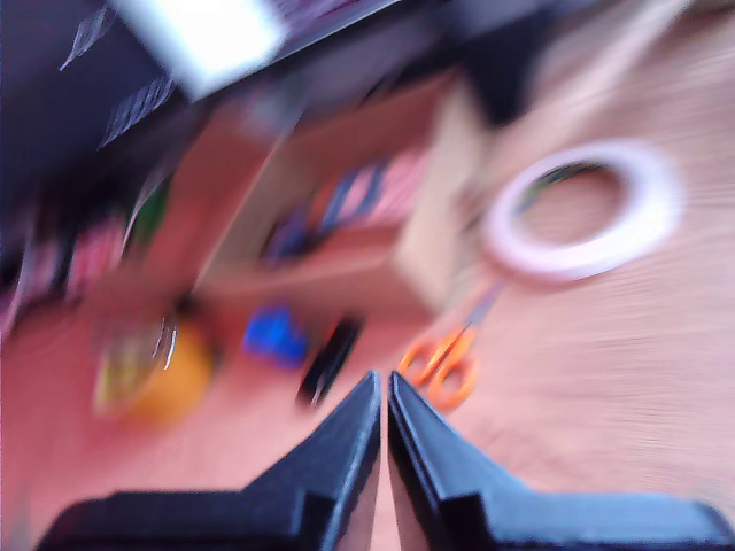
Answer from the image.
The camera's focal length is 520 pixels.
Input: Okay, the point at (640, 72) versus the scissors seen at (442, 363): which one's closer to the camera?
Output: The scissors seen at (442, 363)
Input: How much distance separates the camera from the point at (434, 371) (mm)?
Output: 334 mm
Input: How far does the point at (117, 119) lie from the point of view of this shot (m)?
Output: 0.652 m
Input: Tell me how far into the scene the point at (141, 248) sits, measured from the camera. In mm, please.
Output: 699 mm
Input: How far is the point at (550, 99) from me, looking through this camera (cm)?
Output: 45.7 cm
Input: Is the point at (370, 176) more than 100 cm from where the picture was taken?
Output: No
